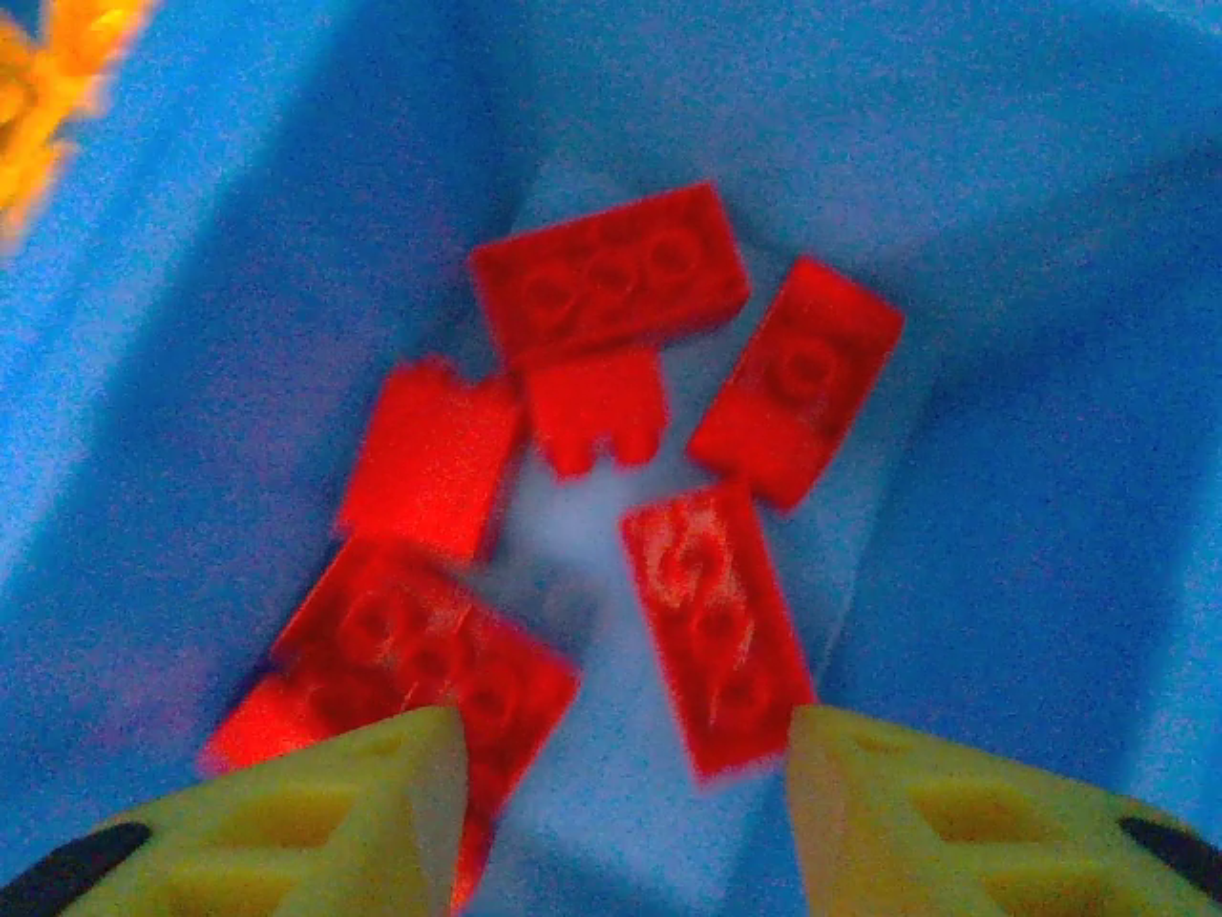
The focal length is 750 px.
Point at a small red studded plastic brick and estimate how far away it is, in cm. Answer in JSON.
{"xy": [778, 421], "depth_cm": 18.2}
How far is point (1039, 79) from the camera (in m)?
0.121
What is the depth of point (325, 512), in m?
0.170
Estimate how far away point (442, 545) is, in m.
0.164
